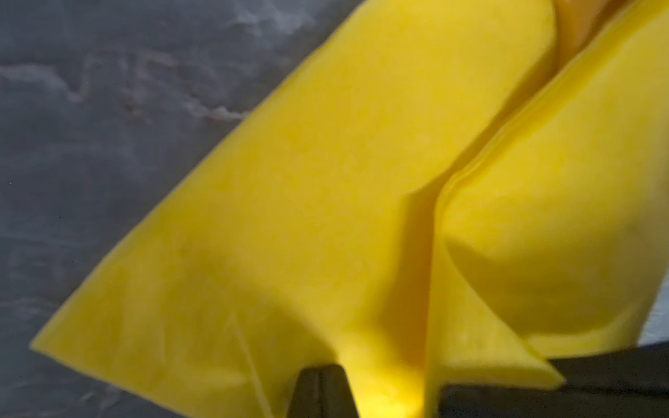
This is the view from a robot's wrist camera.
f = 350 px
Prompt: From where this photo was taken, how far away is pixel (353, 244)? (in cm)
Response: 8.2 cm

Prompt: Pixel (354, 158) is how far from the camera? (in cm)
Response: 7.5 cm

Prompt: How far apart, point to point, are pixel (213, 299) and pixel (353, 244)? (in cm)
Response: 3.3 cm

Prompt: Depth to pixel (330, 115), please. (in cm)
Response: 7.0 cm

Prompt: When you look at this photo, can you tell me which of the two, pixel (425, 329) or pixel (333, 24), is positioned farther away from the camera that took it?
Response: pixel (425, 329)

Prompt: camera to pixel (213, 299) distance pls
(in cm)
Response: 7.5 cm

Prompt: Quick check: how far is pixel (333, 24) from pixel (330, 115)? (in cm)
Response: 1.6 cm

